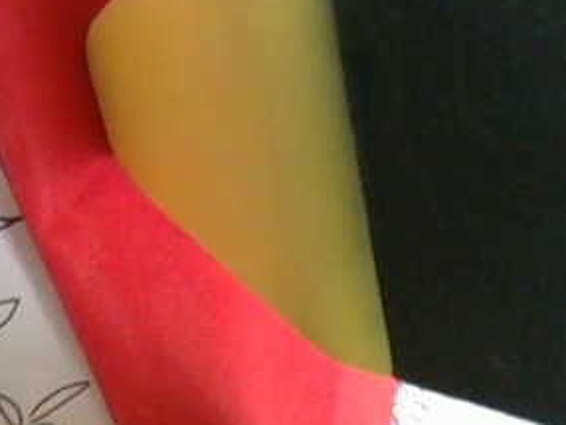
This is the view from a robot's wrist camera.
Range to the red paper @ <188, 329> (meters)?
0.086 m
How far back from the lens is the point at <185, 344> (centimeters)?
8.6 cm
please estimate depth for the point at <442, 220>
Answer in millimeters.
47 mm
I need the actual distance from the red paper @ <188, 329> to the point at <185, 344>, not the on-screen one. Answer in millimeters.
2 mm
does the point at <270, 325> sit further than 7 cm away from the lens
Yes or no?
yes
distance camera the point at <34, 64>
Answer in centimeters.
7.4 cm
